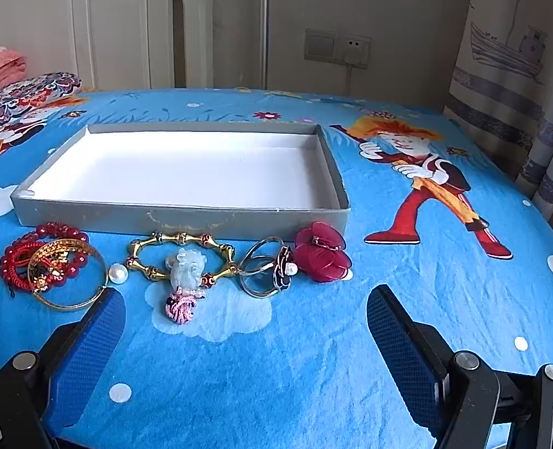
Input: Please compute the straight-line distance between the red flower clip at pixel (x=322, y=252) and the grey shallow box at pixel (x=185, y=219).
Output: About 4.1 inches.
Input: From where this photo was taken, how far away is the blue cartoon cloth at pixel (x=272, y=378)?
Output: About 6.9 inches.
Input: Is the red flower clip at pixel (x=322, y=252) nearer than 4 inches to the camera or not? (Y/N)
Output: N.
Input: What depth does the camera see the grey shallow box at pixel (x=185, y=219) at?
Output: About 9.8 inches.
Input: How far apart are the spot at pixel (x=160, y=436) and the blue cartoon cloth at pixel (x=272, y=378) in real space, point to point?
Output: About 2.7 inches.
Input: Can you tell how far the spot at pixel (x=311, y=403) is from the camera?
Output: About 6.5 inches.
